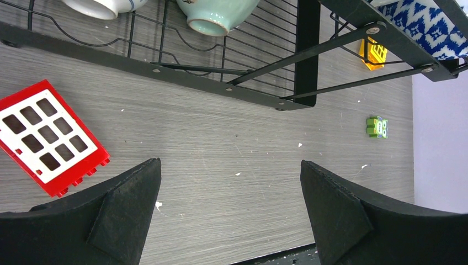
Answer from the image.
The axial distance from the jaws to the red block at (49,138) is 60 millimetres.
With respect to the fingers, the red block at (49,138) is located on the left.
